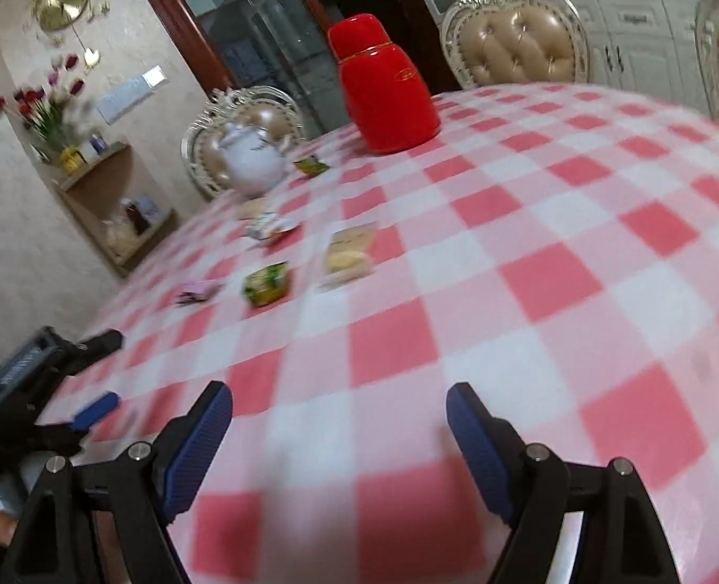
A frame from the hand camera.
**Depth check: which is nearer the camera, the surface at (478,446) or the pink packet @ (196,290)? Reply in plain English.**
Comparing the surface at (478,446) and the pink packet @ (196,290), the smaller distance from the camera belongs to the surface at (478,446).

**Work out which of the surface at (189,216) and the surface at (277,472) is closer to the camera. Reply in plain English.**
Of the surface at (189,216) and the surface at (277,472), the shallower in depth is the surface at (277,472).

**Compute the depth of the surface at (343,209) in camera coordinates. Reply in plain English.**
From the viewpoint of this photo, the surface at (343,209) is 0.390m away.

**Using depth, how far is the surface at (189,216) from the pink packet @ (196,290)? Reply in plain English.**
The surface at (189,216) and the pink packet @ (196,290) are 1.119m apart.

